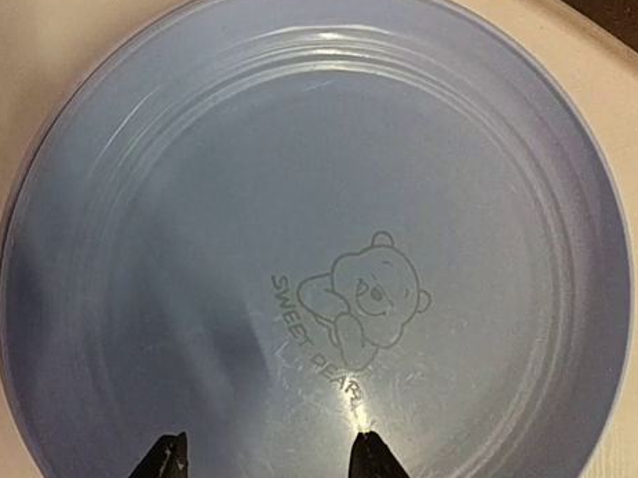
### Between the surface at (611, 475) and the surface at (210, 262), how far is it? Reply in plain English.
The surface at (611, 475) lies at a distance from the surface at (210, 262) of about 10.0 inches.

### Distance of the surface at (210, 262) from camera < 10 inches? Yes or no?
yes

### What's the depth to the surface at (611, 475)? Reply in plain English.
In camera coordinates, the surface at (611, 475) has a depth of 8.4 inches.

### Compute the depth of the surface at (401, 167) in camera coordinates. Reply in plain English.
The photo places the surface at (401, 167) at a depth of 5.9 inches.

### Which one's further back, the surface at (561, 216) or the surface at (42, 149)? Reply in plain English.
Looking at the surface at (561, 216) and the surface at (42, 149), the one further back is the surface at (561, 216).

